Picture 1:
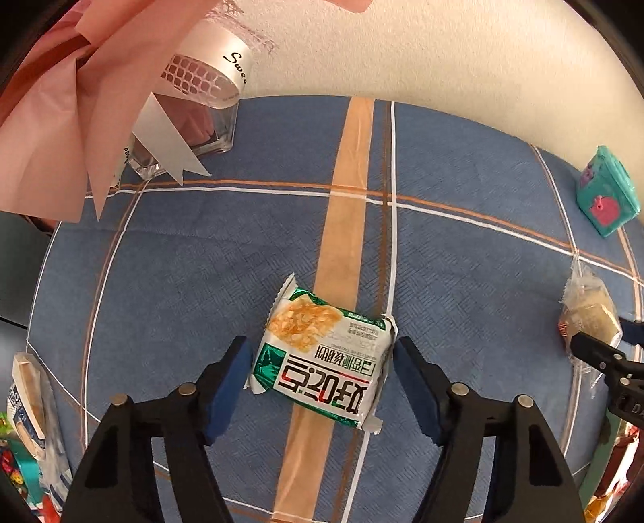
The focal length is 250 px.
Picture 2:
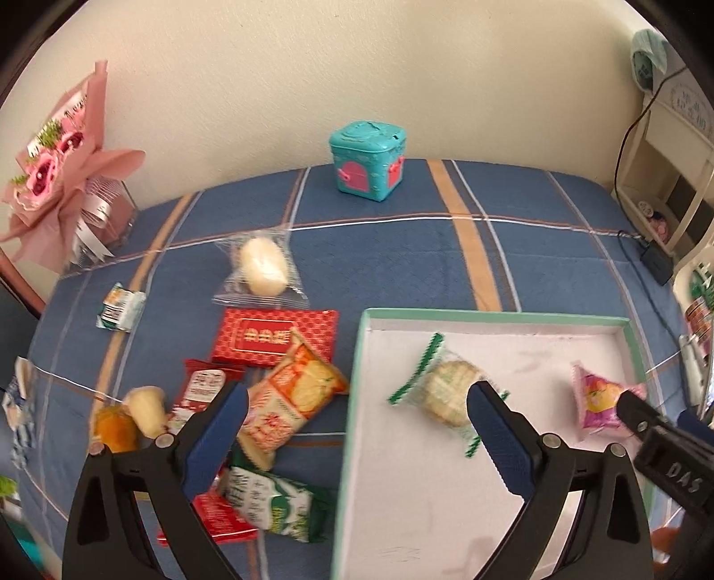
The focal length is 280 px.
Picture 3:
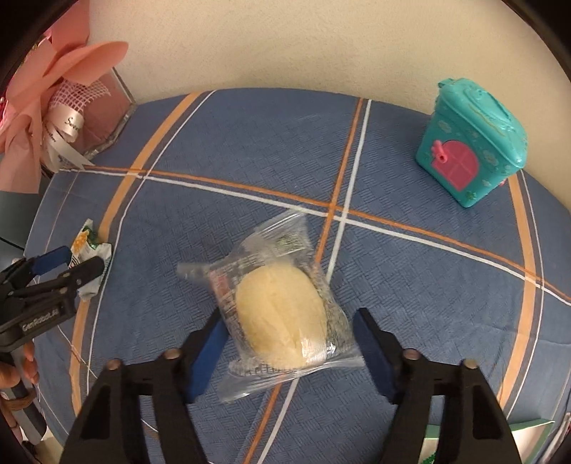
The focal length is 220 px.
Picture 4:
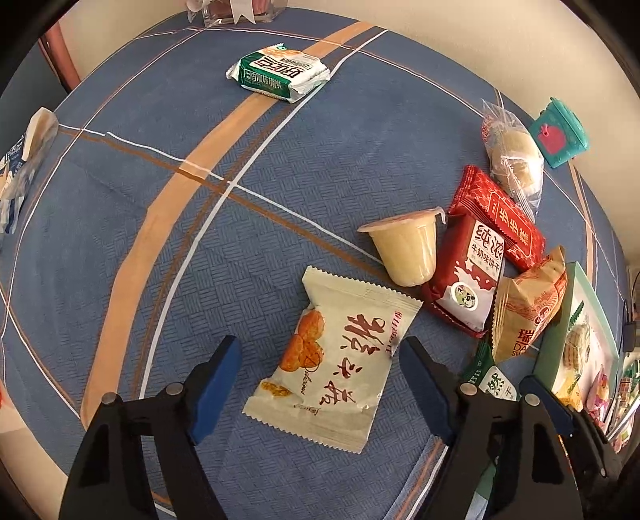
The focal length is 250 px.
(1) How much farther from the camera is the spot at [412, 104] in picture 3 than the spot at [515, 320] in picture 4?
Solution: 82 mm
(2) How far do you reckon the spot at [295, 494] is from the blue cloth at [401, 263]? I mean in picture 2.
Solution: roughly 224 mm
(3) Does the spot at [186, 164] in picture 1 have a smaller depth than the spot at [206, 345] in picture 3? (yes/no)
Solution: no
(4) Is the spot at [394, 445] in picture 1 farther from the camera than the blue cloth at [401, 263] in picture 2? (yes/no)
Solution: no
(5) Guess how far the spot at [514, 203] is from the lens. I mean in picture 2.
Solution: roughly 318 mm
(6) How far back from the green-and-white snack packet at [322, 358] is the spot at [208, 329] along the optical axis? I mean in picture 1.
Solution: roughly 31 mm
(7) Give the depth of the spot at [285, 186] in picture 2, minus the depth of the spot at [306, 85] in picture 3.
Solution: 143 mm
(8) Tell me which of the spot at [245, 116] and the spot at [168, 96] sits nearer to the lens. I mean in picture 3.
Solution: the spot at [245, 116]
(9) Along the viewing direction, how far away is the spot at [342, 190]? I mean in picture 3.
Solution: roughly 157 mm
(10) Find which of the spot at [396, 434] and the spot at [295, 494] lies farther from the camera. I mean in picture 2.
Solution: the spot at [396, 434]
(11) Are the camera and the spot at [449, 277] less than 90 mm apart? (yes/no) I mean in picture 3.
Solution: no
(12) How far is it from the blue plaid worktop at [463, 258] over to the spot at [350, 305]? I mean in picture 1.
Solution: roughly 84 mm
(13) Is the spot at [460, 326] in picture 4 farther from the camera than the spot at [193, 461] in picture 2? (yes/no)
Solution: yes
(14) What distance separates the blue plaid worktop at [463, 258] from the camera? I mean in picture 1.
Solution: roughly 147 mm
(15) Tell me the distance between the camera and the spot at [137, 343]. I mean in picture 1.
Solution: roughly 141 mm
